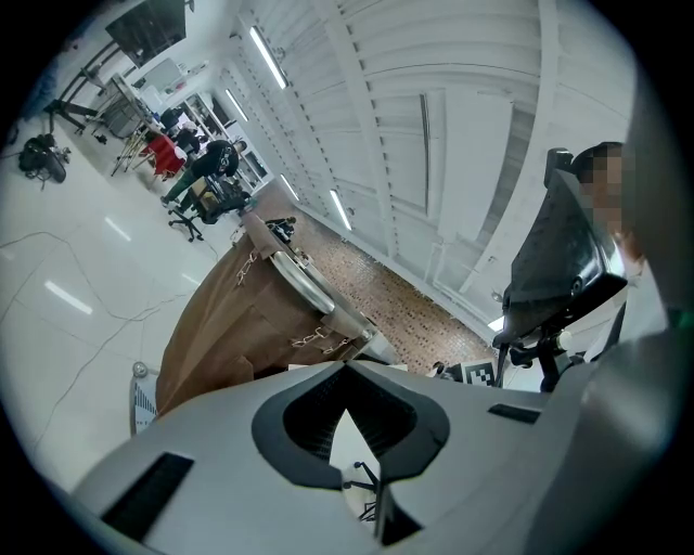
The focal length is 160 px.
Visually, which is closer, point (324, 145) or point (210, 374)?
point (210, 374)

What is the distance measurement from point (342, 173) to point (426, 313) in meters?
3.240

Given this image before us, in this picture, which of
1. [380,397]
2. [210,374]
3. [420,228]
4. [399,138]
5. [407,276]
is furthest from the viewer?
[407,276]

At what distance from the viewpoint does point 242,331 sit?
0.242 metres

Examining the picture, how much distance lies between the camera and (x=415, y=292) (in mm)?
3351

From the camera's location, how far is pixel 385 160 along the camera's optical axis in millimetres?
1947

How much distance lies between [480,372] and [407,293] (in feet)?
11.027

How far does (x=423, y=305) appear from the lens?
3.186 metres

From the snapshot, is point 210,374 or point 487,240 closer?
point 210,374

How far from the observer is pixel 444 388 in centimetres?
6.0

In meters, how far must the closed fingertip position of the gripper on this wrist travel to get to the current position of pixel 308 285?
0.155

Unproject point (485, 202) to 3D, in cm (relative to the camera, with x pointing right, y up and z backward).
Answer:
(132.7, 70.1, -123.8)

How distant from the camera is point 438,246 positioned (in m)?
2.346

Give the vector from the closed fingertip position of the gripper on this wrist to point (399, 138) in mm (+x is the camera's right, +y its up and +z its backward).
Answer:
(590, 1642, -1428)

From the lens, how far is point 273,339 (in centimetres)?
25.6

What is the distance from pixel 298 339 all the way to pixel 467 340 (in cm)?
365.6

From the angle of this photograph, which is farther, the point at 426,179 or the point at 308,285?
the point at 426,179

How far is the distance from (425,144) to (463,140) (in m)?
0.488

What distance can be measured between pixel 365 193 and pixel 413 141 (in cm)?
137.7

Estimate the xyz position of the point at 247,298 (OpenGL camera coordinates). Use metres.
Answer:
(-0.171, -0.042, -0.252)

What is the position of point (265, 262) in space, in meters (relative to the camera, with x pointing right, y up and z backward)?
(-0.141, 0.019, -0.260)

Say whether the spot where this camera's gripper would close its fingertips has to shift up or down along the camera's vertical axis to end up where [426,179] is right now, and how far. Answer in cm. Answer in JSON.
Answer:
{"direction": "up", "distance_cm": 119.7}

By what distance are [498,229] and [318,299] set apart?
2104 millimetres

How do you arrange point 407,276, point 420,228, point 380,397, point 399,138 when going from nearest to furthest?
point 380,397 < point 399,138 < point 420,228 < point 407,276

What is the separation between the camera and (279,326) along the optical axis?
25.7cm

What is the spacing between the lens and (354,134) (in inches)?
76.42

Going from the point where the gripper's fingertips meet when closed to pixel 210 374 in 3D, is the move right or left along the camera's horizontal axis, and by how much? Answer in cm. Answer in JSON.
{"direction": "left", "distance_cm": 26.3}
